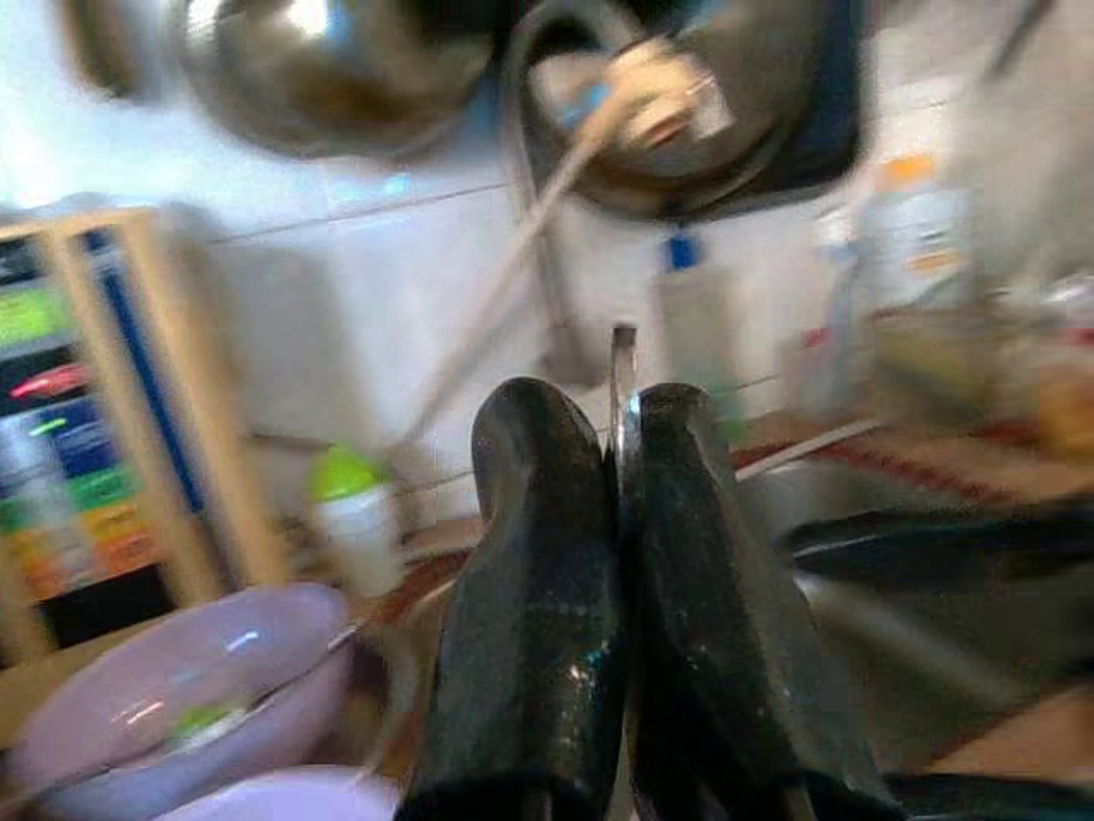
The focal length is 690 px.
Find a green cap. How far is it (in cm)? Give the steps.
Pixel: (344, 474)
Edges: (312, 480), (368, 461)
Size in pixels = sqrt((368 - 312)^2 + (480 - 461)^2) = 59 px
Physical size: about 4.0 cm
Depth = focal length * physical size / size in pixels = 690 * 4.0 / 59 = 46.8 cm
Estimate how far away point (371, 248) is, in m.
0.56
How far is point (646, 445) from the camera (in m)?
0.08
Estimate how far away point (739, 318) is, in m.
0.69
